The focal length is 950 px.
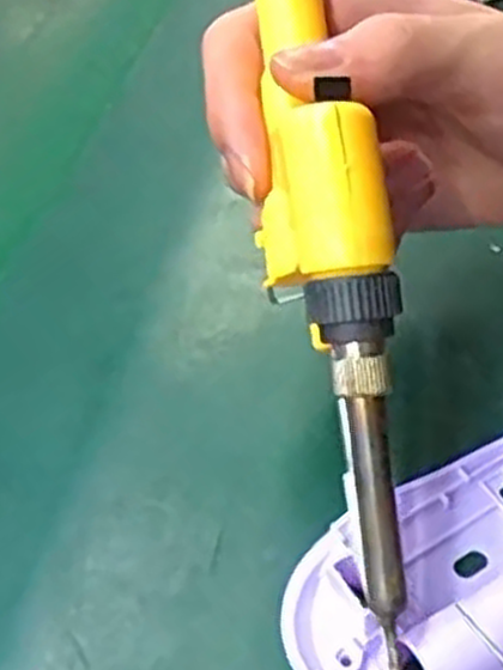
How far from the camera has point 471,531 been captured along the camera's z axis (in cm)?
24.1

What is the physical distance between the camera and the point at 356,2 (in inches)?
9.25

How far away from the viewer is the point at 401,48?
20.5 centimetres

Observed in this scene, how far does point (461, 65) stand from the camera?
213 millimetres

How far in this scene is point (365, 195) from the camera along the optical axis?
190 millimetres

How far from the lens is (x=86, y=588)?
0.805 feet

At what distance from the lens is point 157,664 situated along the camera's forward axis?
230 mm

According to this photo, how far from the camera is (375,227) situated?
19.0 centimetres

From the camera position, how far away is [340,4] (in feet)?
0.769
